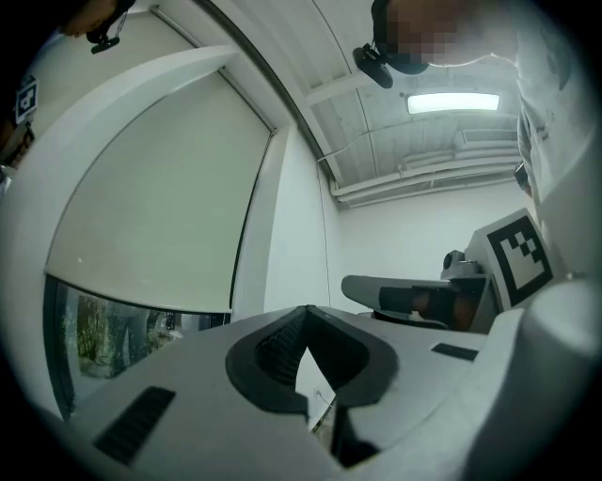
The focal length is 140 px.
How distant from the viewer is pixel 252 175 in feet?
2.817

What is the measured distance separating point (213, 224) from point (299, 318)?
0.645 m

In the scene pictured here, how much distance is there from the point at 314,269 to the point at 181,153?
3.332 feet

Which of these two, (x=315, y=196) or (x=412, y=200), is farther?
(x=412, y=200)

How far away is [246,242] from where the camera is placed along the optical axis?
0.716m

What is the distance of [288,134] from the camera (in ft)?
3.247

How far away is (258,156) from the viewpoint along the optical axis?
931 millimetres

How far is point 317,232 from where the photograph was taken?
3.840ft

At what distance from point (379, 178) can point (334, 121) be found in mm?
861

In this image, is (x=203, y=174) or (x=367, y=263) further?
(x=367, y=263)

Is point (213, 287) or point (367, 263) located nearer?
point (213, 287)

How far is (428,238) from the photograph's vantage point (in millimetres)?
1472

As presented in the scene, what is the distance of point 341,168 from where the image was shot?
5.971ft

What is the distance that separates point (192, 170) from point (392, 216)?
86.61 inches

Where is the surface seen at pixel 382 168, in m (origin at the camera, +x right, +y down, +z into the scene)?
(1.160, -1.035, 1.782)

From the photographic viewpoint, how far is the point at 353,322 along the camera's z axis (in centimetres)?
7.6

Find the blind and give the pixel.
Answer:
[160,216]

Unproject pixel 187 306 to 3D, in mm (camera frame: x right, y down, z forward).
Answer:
(-432, 254, 419)
